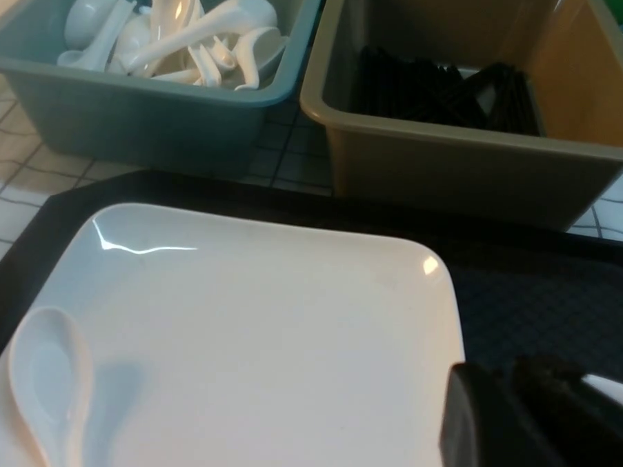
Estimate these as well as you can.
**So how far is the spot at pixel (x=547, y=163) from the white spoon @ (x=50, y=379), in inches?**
The distance is about 12.6 inches.

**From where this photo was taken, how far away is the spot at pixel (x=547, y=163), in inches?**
It's about 15.7 inches away.

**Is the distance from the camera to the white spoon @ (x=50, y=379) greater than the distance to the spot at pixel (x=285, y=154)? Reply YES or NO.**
NO

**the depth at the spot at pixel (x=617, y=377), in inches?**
Roughly 14.8 inches.

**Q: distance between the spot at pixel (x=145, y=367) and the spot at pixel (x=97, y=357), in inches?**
My estimate is 1.1 inches.

